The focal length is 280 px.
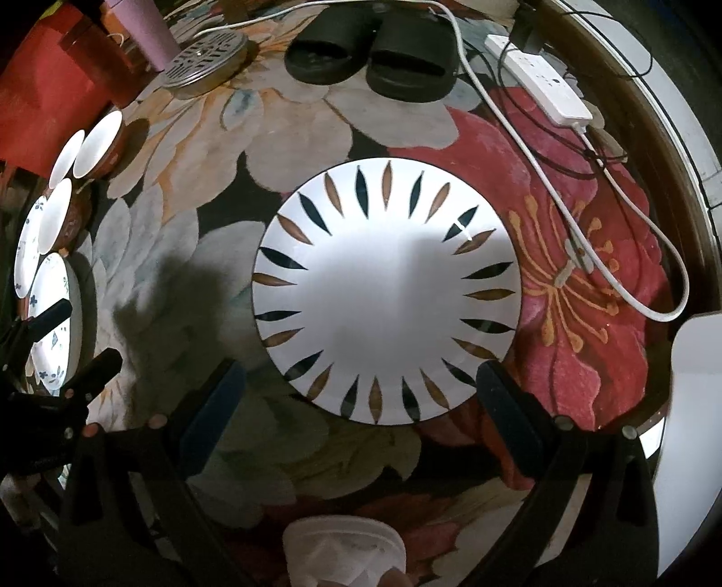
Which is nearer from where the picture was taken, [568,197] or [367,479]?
[367,479]

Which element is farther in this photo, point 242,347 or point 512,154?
point 512,154

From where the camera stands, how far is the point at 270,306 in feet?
0.63

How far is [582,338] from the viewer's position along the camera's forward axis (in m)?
0.20

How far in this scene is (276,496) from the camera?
0.594ft

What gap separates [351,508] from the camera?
0.18 metres

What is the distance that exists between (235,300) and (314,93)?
23.6 cm

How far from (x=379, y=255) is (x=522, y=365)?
0.16 metres

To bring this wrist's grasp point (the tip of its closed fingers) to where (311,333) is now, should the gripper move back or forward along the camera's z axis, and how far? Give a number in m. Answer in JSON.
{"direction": "forward", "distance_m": 0.075}

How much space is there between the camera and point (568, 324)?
0.20m

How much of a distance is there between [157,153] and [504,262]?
0.39 meters

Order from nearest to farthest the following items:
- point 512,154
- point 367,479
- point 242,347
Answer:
point 367,479 → point 242,347 → point 512,154

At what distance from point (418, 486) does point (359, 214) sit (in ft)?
0.75

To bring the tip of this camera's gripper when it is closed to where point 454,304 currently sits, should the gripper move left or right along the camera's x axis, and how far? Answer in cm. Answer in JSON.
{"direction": "right", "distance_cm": 7.4}

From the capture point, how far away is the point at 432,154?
0.23 metres

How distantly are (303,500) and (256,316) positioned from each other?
0.16 meters

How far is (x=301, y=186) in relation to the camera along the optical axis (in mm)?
196

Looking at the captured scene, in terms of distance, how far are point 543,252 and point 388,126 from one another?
19.3 cm

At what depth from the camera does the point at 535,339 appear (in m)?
0.20

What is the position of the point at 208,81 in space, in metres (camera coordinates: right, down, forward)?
(-0.190, -0.266, 0.243)

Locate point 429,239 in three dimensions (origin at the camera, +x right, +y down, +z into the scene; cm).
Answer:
(5.8, -3.9, 21.3)

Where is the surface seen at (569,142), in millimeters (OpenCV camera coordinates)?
(267, -183, 235)

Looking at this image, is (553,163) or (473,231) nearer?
(473,231)

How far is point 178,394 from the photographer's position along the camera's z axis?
0.21 m

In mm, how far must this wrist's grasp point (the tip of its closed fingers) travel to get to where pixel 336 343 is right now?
78

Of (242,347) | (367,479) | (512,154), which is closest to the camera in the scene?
(367,479)

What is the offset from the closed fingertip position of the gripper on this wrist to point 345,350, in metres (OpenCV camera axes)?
(-0.009, 0.010, 0.075)
